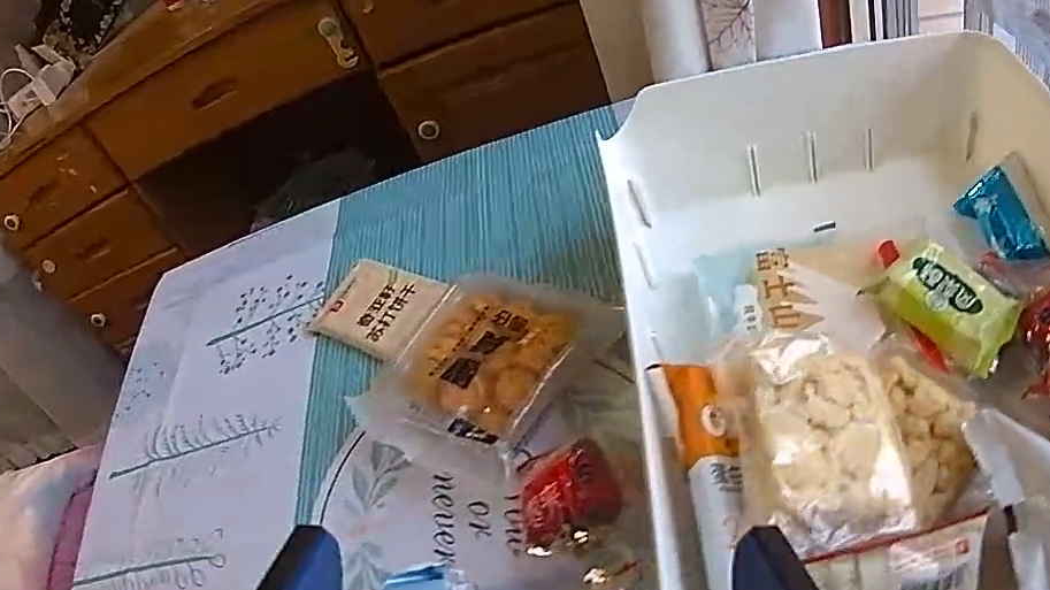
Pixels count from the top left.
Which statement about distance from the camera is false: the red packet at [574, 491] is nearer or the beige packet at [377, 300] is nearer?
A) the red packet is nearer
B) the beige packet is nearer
B
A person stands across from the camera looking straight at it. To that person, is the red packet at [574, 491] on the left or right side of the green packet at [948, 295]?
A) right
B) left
A
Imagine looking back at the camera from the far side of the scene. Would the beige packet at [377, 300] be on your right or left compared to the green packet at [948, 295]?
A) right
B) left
A
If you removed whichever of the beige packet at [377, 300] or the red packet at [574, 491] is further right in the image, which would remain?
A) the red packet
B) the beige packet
B
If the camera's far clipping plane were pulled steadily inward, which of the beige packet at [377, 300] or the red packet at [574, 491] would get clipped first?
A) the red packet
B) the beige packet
B
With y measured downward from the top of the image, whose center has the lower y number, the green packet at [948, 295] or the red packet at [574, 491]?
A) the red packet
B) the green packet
B
